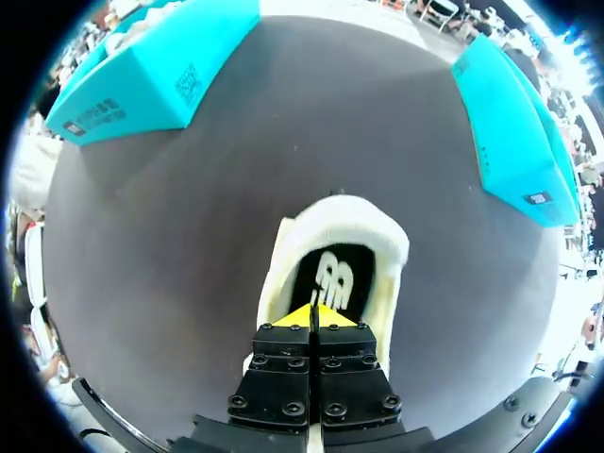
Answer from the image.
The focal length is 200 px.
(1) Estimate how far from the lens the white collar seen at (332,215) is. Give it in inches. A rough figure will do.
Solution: ~4 inches.
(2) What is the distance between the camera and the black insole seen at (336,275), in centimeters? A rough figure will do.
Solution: ~13 centimeters.
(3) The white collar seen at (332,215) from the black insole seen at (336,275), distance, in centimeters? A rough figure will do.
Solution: ~5 centimeters.
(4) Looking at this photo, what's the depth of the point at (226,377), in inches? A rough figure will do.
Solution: ~7 inches.
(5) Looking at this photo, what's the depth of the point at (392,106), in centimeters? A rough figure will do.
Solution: ~21 centimeters.
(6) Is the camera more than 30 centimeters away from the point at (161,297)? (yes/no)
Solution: No.
